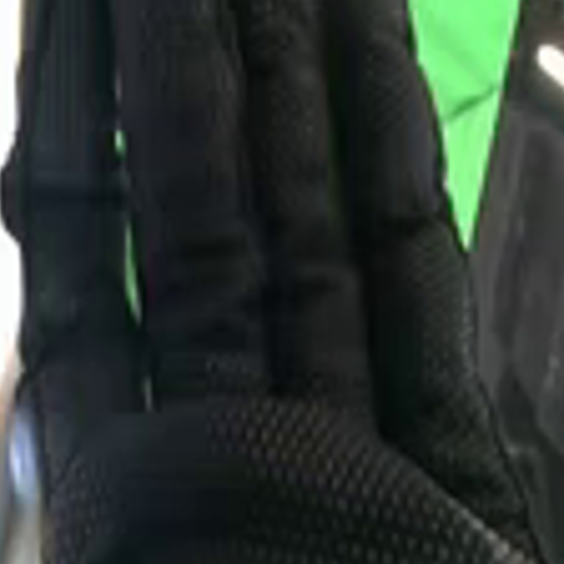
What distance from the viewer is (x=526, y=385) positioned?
249.3 cm

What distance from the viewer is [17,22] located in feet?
1.322

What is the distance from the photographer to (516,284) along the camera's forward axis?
256.2 cm

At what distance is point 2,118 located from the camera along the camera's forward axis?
37.8cm
